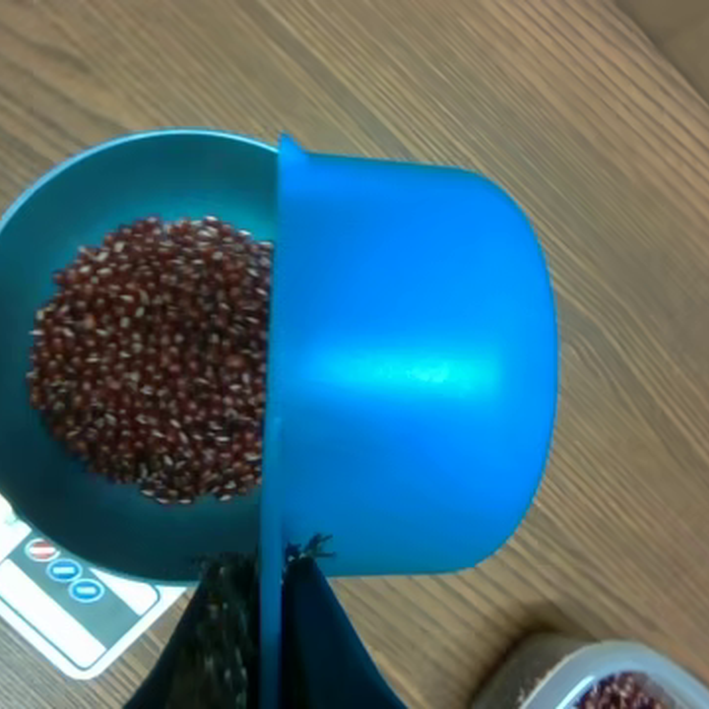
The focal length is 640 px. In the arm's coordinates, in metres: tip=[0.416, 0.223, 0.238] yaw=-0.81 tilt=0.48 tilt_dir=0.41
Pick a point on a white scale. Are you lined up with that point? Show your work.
White scale: pixel (77, 609)
Going straight down, the gripper lands at: (206, 437)
Gap right in the picture: about -0.059 m
Gap up in the picture: about -0.087 m
Picture right, in the arm's axes = (cos(yaw), sin(yaw)) = (cos(-0.81), sin(-0.81)) = (0.689, -0.724)
Picture up, in the arm's axes = (-sin(yaw), cos(yaw)) = (0.724, 0.689)
Move = gap right * picture right + gap up * picture up = -0.059 * (0.689, -0.724) + (-0.087) * (0.724, 0.689) = (-0.104, -0.017) m
New position = tip + move = (0.416, 0.223) + (-0.104, -0.017) = (0.312, 0.206) m
Length of the move = sqrt((-0.104)^2 + (-0.017)^2) = 0.105 m
Lined up (within 0.02 m)? 0.105 >= 0.02, so no
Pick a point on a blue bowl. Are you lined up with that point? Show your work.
Blue bowl: pixel (170, 174)
Going straight down, the gripper lands at: (206, 437)
Gap right in the picture: about -0.017 m
Gap up in the picture: about 0.110 m
Picture right, in the arm's axes = (cos(yaw), sin(yaw)) = (cos(-0.81), sin(-0.81)) = (0.689, -0.724)
Picture up, in the arm's axes = (-sin(yaw), cos(yaw)) = (0.724, 0.689)
Move = gap right * picture right + gap up * picture up = -0.017 * (0.689, -0.724) + 0.110 * (0.724, 0.689) = (0.068, 0.088) m
New position = tip + move = (0.416, 0.223) + (0.068, 0.088) = (0.484, 0.311) m
Length of the move = sqrt(0.068^2 + 0.088^2) = 0.111 m
Lined up (within 0.02 m)? 0.111 >= 0.02, so no
